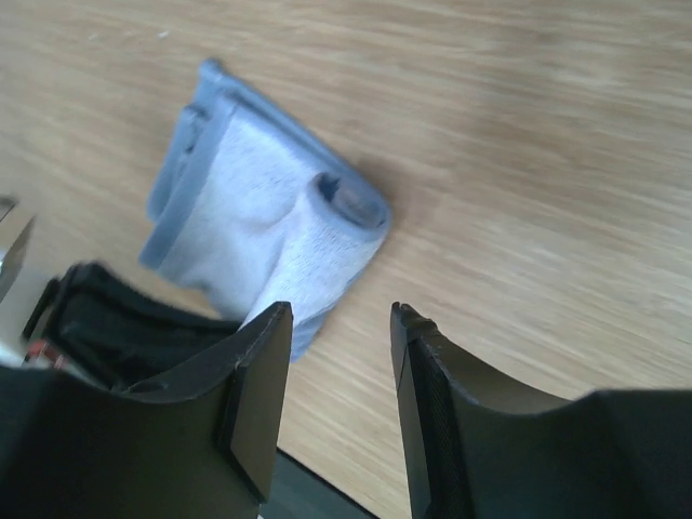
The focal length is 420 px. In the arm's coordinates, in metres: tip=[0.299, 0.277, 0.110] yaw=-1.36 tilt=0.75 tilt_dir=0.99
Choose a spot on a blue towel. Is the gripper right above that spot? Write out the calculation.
Blue towel: pixel (263, 215)
Going straight down, the gripper lands at: (440, 238)
Gap right in the image ≈ -0.116 m
Gap up in the image ≈ -0.003 m
Image right, in the arm's axes = (cos(yaw), sin(yaw)) = (cos(-1.36), sin(-1.36)) = (0.209, -0.978)
Image up, in the arm's axes = (-sin(yaw), cos(yaw)) = (0.978, 0.209)
Move = gap right × image right + gap up × image up = -0.116 × (0.209, -0.978) + (-0.003) × (0.978, 0.209) = (-0.027, 0.113) m
Target = tip + move = (0.299, 0.277) + (-0.027, 0.113) = (0.272, 0.390) m
Distance to move = √((-0.027)² + 0.113²) = 0.116 m
Lined up (within 0.02 m)? 0.116 ≥ 0.02, so no
